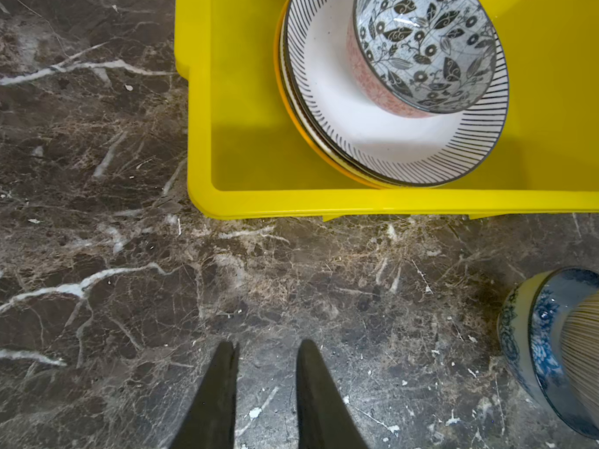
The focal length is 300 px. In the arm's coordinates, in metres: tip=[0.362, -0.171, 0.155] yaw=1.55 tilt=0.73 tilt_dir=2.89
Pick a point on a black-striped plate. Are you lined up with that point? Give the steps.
Black-striped plate: at (407, 152)
Spot straight below the gripper: (226, 306)
Gap right in the image ≈ 0.146 m
Gap up in the image ≈ 0.117 m
Image right, in the arm's axes = (cos(yaw), sin(yaw)) = (cos(1.55), sin(1.55)) = (0.021, 1.000)
Image up, in the arm's axes = (-sin(yaw), cos(yaw)) = (-1.000, 0.021)
Move = gap right × image right + gap up × image up = 0.146 × (0.021, 1.000) + 0.117 × (-1.000, 0.021) = (-0.114, 0.148) m
Goal = tip + move = (0.362, -0.171) + (-0.114, 0.148) = (0.248, -0.023) m
Length of the move = √((-0.114)² + 0.148²) = 0.187 m
Lined up (within 0.02 m)? 0.187 ≥ 0.02, so no
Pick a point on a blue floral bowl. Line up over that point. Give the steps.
Blue floral bowl: at (543, 298)
Spot straight below the gripper: (226, 306)
Gap right in the image ≈ 0.238 m
Gap up in the image ≈ 0.005 m
Image right, in the arm's axes = (cos(yaw), sin(yaw)) = (cos(1.55), sin(1.55)) = (0.021, 1.000)
Image up, in the arm's axes = (-sin(yaw), cos(yaw)) = (-1.000, 0.021)
Move = gap right × image right + gap up × image up = 0.238 × (0.021, 1.000) + 0.005 × (-1.000, 0.021) = (0.000, 0.238) m
Goal = tip + move = (0.362, -0.171) + (0.000, 0.238) = (0.362, 0.067) m
Length of the move = √(0.000² + 0.238²) = 0.238 m
Lined up already (within 0.02 m)? 0.238 ≥ 0.02, so no
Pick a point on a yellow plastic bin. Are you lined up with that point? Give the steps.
Yellow plastic bin: at (581, 153)
Spot straight below the gripper: (226, 306)
Gap right in the image ≈ 0.319 m
Gap up in the image ≈ 0.123 m
Image right, in the arm's axes = (cos(yaw), sin(yaw)) = (cos(1.55), sin(1.55)) = (0.021, 1.000)
Image up, in the arm's axes = (-sin(yaw), cos(yaw)) = (-1.000, 0.021)
Move = gap right × image right + gap up × image up = 0.319 × (0.021, 1.000) + 0.123 × (-1.000, 0.021) = (-0.116, 0.322) m
Goal = tip + move = (0.362, -0.171) + (-0.116, 0.322) = (0.246, 0.151) m
Length of the move = √((-0.116)² + 0.322²) = 0.342 m
Lined up (within 0.02 m)? 0.342 ≥ 0.02, so no
